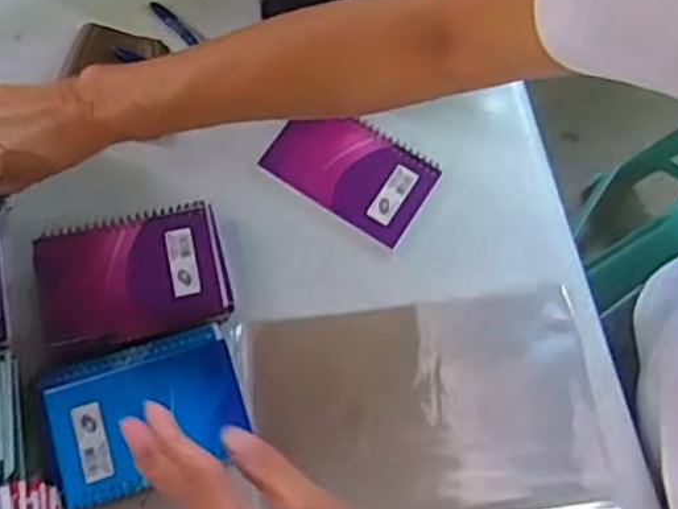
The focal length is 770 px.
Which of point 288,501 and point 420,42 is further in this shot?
point 420,42

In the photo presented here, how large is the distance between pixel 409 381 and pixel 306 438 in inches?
3.50

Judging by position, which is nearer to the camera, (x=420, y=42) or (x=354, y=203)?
(x=420, y=42)

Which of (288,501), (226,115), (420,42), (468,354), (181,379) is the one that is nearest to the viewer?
(288,501)

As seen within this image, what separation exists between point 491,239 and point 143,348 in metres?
0.28

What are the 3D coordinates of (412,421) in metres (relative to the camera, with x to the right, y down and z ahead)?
(0.054, 0.124, 0.585)

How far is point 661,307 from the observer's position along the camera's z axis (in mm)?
578

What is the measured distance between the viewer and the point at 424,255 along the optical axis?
0.61 meters

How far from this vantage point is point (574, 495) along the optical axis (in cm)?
57.8

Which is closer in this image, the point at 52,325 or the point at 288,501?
the point at 288,501

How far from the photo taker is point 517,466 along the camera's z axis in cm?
58.0

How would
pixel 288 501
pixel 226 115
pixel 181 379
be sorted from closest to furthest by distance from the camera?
pixel 288 501 < pixel 226 115 < pixel 181 379

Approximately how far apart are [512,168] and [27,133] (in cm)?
38.6

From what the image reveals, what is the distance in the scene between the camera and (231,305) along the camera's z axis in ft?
1.89

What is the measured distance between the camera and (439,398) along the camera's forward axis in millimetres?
591

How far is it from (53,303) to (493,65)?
35.4 centimetres

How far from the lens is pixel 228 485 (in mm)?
366

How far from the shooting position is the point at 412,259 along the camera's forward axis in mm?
609

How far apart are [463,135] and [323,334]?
20.5 centimetres

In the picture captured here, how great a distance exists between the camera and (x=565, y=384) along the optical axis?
596 mm

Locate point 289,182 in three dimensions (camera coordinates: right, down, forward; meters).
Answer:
(-0.040, -0.059, 0.620)

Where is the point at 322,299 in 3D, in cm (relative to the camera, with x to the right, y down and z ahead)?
(-1.3, 3.5, 59.6)

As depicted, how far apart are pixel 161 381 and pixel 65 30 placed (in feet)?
1.06
